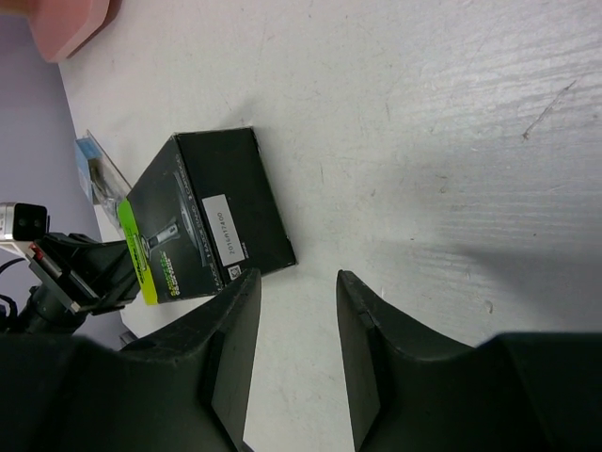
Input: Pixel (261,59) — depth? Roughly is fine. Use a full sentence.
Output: From where the picture was taken, pixel (261,59) is about 22 centimeters away.
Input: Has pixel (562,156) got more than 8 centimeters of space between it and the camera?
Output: Yes.
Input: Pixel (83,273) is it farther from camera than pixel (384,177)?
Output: Yes.
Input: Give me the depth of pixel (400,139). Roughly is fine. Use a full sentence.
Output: From the lens, pixel (400,139) is about 16 centimeters away.
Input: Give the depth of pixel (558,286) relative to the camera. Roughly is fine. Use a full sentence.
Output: In this image, the depth of pixel (558,286) is roughly 13 centimeters.
